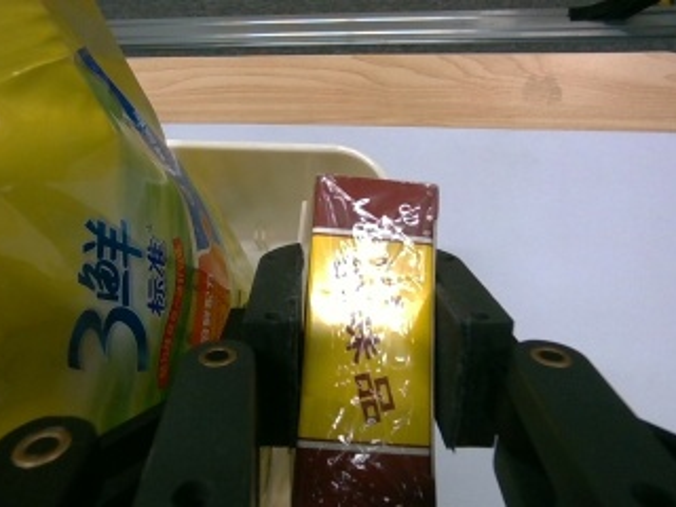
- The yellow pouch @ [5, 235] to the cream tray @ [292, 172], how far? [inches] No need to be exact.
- 5 in
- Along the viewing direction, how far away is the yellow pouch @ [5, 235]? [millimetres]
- 64 mm
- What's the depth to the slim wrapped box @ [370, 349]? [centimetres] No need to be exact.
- 9 cm
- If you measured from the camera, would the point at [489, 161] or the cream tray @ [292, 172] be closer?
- the cream tray @ [292, 172]
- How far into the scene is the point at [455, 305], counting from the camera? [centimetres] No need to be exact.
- 8 cm
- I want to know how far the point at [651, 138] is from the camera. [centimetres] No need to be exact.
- 27 cm
